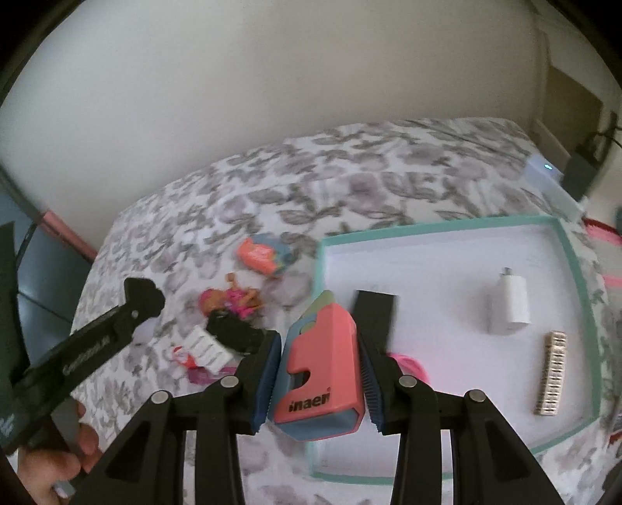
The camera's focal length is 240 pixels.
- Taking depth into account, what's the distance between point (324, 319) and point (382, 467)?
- 16.5 cm
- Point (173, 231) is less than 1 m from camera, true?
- Yes
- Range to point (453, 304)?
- 19.9 cm
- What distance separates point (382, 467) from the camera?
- 15.3 cm
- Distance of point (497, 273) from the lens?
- 19.4 cm
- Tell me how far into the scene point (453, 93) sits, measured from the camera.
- 31.1 cm
